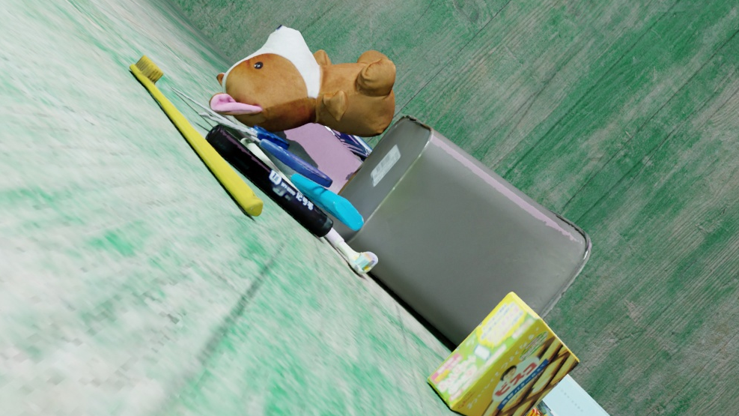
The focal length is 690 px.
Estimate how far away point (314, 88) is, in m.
0.694
